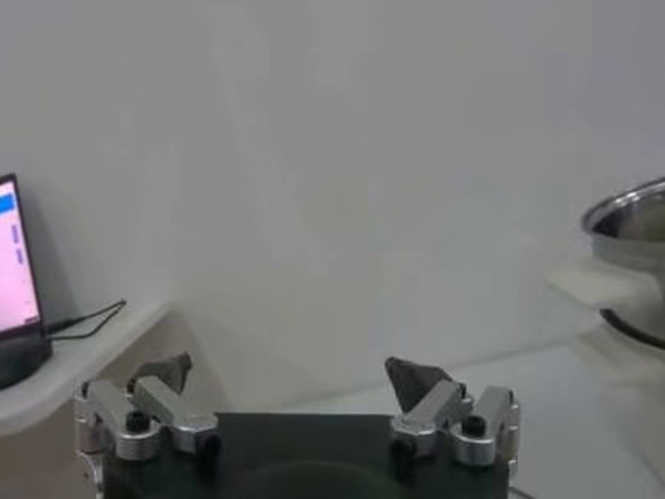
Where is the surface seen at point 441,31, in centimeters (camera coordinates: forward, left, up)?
(66.4, -13.6, 27.8)

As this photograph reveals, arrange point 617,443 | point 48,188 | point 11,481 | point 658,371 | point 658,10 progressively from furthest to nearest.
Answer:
point 11,481 → point 48,188 → point 658,10 → point 617,443 → point 658,371

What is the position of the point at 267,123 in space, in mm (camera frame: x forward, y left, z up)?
(697, 91, 174)

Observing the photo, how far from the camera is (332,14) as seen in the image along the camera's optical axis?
26.26 inches

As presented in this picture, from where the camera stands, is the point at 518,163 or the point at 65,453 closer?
the point at 518,163

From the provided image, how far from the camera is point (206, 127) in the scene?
703 mm

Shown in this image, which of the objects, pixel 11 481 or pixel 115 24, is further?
pixel 11 481

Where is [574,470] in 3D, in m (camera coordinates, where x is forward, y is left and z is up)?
(0.487, -0.215, -0.198)

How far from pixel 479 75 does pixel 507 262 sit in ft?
0.812

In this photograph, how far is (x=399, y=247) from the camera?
0.716 meters

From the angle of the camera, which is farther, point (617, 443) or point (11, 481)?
point (11, 481)

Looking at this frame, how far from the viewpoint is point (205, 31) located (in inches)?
26.77

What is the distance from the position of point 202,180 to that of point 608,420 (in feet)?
1.838

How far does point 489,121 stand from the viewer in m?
0.681

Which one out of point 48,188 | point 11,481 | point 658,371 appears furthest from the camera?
point 11,481

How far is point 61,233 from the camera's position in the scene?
0.747 m

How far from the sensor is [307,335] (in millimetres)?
746

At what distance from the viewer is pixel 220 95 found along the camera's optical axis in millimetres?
694

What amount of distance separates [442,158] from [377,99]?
116 mm

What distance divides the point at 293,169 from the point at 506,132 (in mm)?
280

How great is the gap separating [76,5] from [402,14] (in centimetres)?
45.7

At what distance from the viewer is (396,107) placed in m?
0.683

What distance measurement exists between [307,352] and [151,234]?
0.952ft
